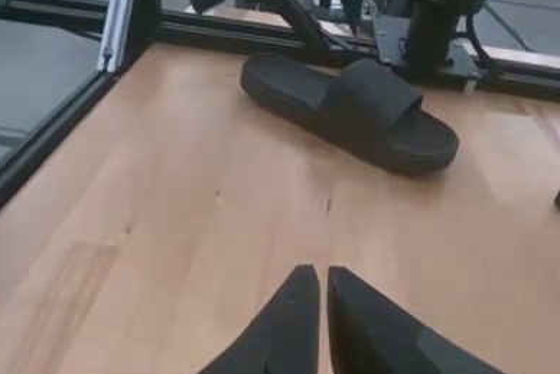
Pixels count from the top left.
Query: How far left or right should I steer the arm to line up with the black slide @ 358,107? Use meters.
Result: right by 0.055
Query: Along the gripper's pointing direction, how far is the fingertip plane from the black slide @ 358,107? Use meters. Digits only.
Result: 0.329
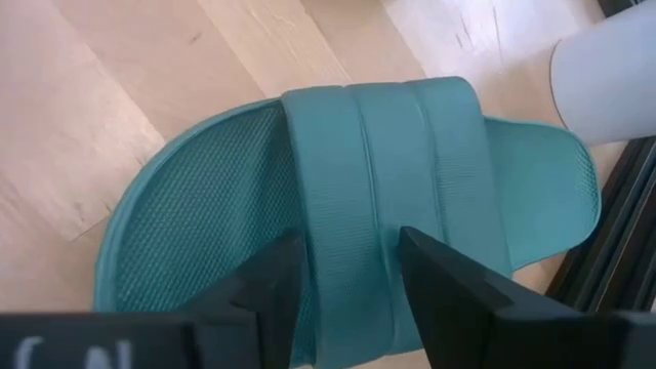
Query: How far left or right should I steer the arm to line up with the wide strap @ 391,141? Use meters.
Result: right by 0.010
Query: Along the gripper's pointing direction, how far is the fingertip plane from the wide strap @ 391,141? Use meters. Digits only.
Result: 0.013
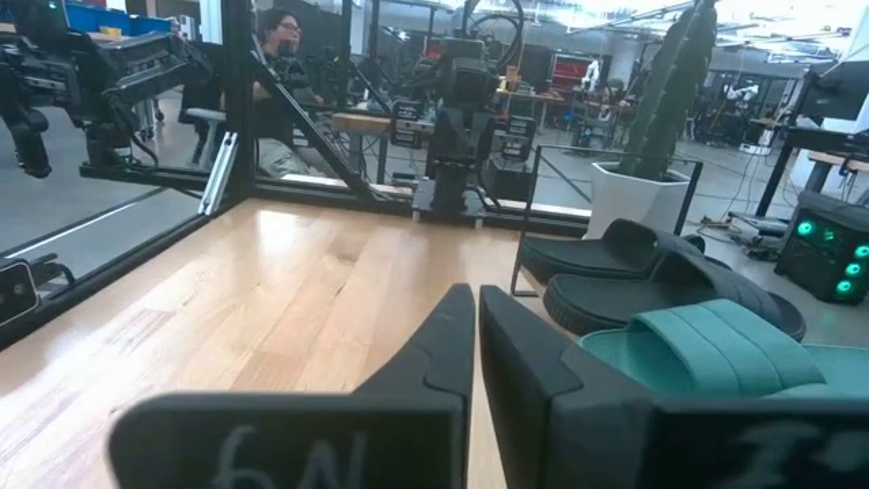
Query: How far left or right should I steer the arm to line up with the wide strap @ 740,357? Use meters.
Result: right by 0.170
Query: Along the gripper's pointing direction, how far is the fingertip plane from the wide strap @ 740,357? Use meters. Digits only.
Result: 0.123
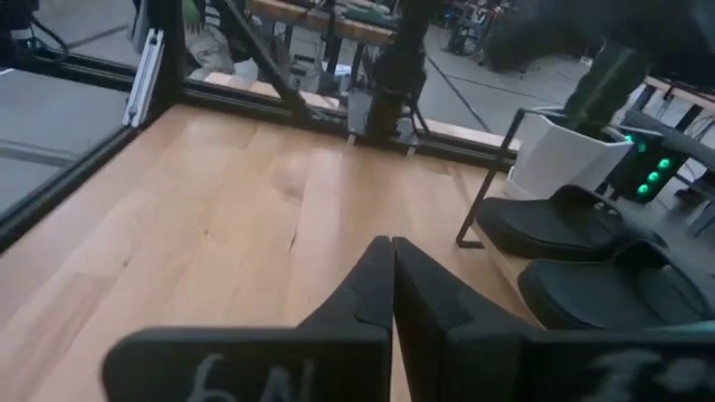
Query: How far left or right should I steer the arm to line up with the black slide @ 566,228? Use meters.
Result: right by 0.223
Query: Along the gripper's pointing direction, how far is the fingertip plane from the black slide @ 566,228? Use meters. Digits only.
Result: 0.272
